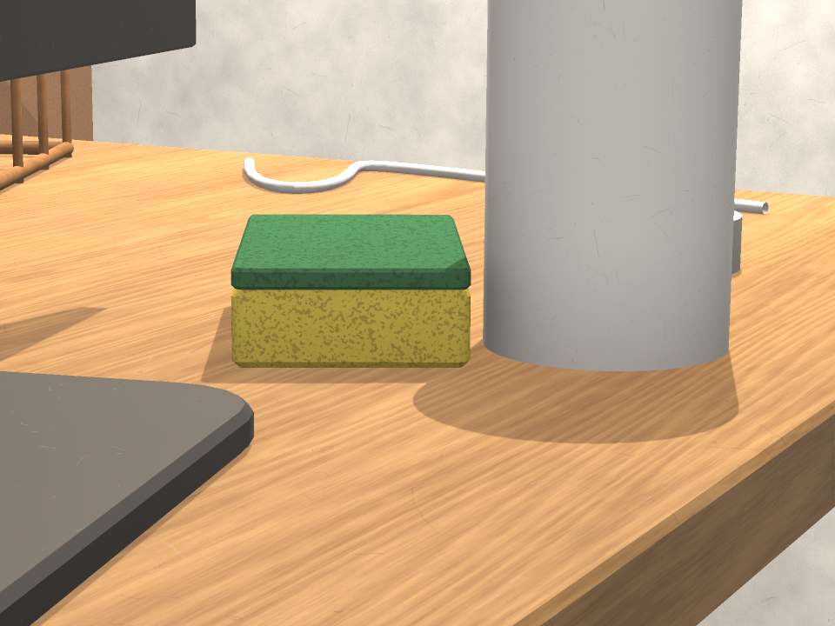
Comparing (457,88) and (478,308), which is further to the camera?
(457,88)

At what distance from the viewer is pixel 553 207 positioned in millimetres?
538

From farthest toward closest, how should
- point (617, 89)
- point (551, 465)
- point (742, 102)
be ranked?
point (742, 102), point (617, 89), point (551, 465)

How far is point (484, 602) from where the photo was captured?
35.9 centimetres

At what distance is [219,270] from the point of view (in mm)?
690

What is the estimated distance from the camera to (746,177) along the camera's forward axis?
1237mm

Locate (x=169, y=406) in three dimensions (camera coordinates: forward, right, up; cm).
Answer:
(45.9, -5.8, -2.2)

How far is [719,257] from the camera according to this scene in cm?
55.1

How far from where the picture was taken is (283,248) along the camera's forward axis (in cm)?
56.9

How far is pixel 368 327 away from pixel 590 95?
8.7cm

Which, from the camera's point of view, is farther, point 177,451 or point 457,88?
point 457,88

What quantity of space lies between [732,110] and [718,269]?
44 millimetres

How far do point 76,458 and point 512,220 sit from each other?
17.5cm

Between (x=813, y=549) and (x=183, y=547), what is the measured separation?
3.035 feet

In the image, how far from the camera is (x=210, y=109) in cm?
142.2

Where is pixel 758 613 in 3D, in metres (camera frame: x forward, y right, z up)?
(1.284, 0.221, -0.195)

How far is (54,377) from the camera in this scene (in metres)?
0.486
